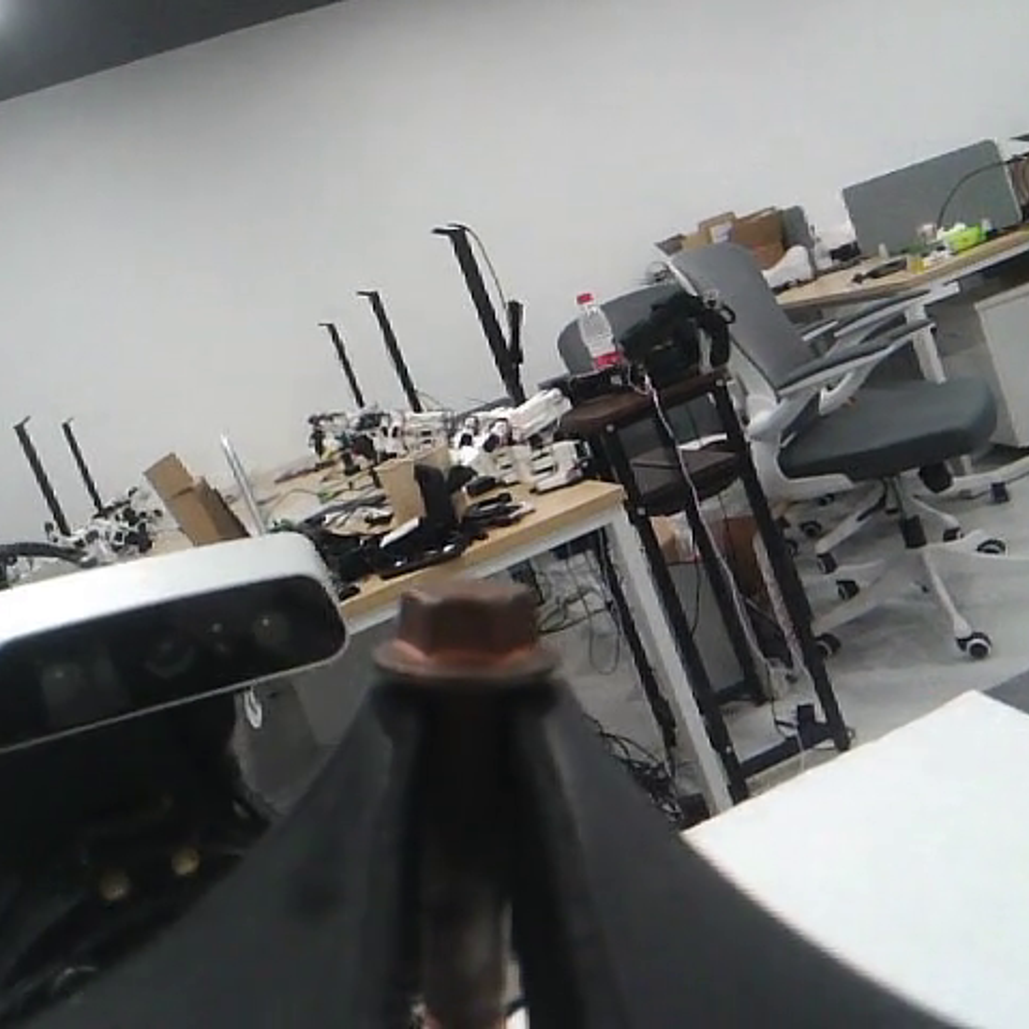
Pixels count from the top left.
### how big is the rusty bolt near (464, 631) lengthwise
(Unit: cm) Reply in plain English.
close to 1.5 cm

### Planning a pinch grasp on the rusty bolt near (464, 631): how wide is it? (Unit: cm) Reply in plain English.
My estimate is 1.1 cm.

